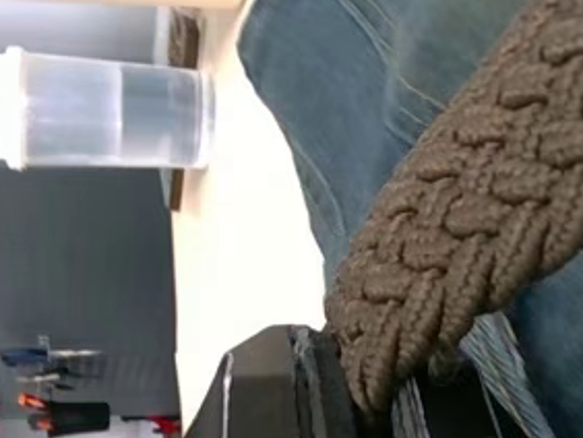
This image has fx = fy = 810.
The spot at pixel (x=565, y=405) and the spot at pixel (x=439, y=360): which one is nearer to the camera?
The spot at pixel (x=439, y=360)
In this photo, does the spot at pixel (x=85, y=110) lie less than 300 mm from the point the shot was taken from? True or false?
False
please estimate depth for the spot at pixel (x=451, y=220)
Approximately 71 mm
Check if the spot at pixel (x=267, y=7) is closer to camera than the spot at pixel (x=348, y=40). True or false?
False
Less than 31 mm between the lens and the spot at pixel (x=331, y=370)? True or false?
False
